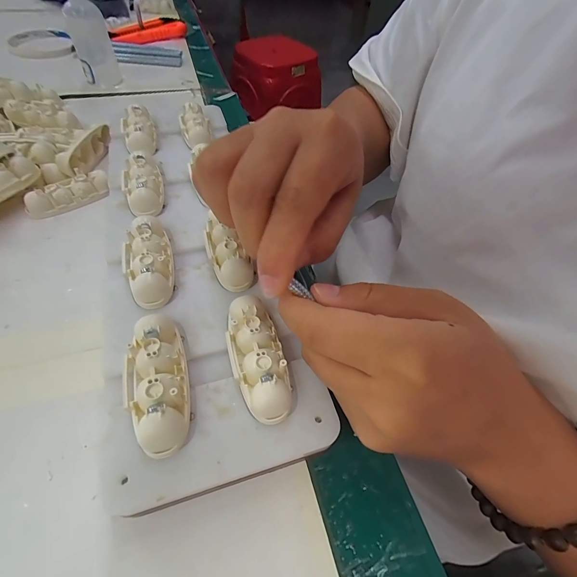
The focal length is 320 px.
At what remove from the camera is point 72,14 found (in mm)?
324

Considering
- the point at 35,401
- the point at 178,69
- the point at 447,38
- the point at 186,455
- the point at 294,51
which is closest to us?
the point at 186,455

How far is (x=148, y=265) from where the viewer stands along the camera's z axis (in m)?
0.17

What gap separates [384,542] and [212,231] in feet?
0.58

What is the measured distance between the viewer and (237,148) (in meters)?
0.13

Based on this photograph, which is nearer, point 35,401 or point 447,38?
point 35,401

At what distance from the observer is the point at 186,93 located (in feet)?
1.22

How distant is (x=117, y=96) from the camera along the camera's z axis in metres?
0.35

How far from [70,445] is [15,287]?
0.11 m

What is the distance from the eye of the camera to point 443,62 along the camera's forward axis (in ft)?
0.68

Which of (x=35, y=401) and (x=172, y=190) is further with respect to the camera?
(x=172, y=190)

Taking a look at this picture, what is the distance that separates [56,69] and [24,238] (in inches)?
12.65

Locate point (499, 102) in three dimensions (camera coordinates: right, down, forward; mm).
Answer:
(106, -93, 159)

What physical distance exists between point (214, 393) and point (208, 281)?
0.217ft

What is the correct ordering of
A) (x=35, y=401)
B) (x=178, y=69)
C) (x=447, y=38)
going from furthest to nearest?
(x=178, y=69), (x=447, y=38), (x=35, y=401)

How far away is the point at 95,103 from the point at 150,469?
0.39 metres

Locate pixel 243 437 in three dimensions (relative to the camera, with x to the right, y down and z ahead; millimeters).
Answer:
(-20, 65, 138)

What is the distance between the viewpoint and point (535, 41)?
14.9 centimetres

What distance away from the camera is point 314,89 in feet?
4.31

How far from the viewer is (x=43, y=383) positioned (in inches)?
6.42

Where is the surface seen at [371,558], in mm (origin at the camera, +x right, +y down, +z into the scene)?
(34, 111, 130)

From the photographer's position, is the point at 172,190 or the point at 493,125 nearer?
the point at 493,125

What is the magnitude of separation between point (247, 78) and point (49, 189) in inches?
46.13
